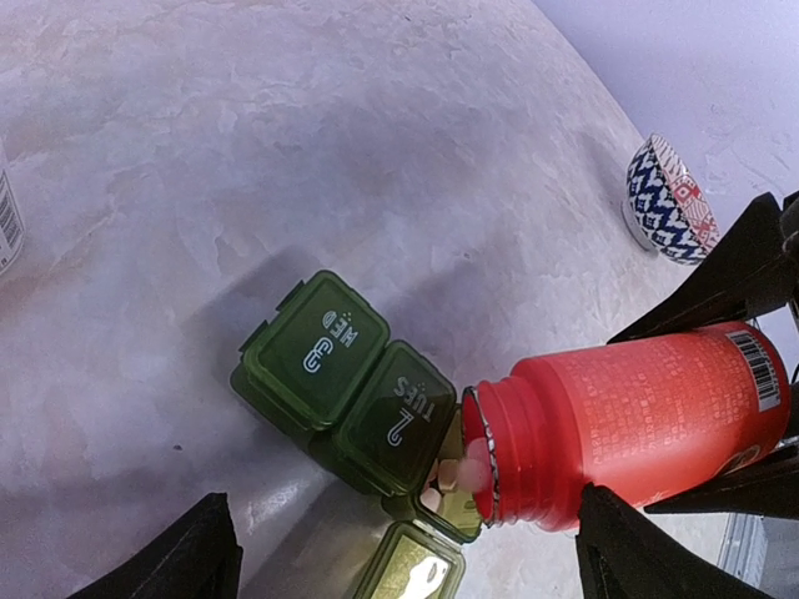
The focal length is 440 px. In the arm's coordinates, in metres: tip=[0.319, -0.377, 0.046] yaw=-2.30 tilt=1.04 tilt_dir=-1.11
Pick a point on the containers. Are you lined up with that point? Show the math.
Containers: pixel (318, 356)
Spot straight below the gripper: (339, 515)
Gap right in the picture: about -0.019 m
Gap up in the picture: about 0.041 m
Picture right, in the arm's axes = (cos(yaw), sin(yaw)) = (cos(-2.30), sin(-2.30)) = (-0.666, -0.746)
Picture up, in the arm's axes = (-sin(yaw), cos(yaw)) = (0.746, -0.666)
Move = gap right * picture right + gap up * picture up = -0.019 * (-0.666, -0.746) + 0.041 * (0.746, -0.666) = (0.043, -0.013) m
Target = tip + move = (0.319, -0.377) + (0.043, -0.013) = (0.362, -0.390) m
Length of the move = sqrt(0.043^2 + (-0.013)^2) = 0.045 m
Lined up (within 0.02 m)? 0.045 >= 0.02, so no
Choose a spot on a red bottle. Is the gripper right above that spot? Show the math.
Red bottle: pixel (623, 423)
Spot straight below the gripper: (339, 515)
Gap right in the picture: about 0.041 m
Gap up in the picture: about 0.018 m
Picture right, in the arm's axes = (cos(yaw), sin(yaw)) = (cos(-2.30), sin(-2.30)) = (-0.666, -0.746)
Picture up, in the arm's axes = (-sin(yaw), cos(yaw)) = (0.746, -0.666)
Move = gap right * picture right + gap up * picture up = 0.041 * (-0.666, -0.746) + 0.018 * (0.746, -0.666) = (-0.014, -0.043) m
Target = tip + move = (0.319, -0.377) + (-0.014, -0.043) = (0.305, -0.420) m
Length of the move = sqrt((-0.014)^2 + (-0.043)^2) = 0.045 m
Lined up (within 0.02 m)? 0.045 >= 0.02, so no
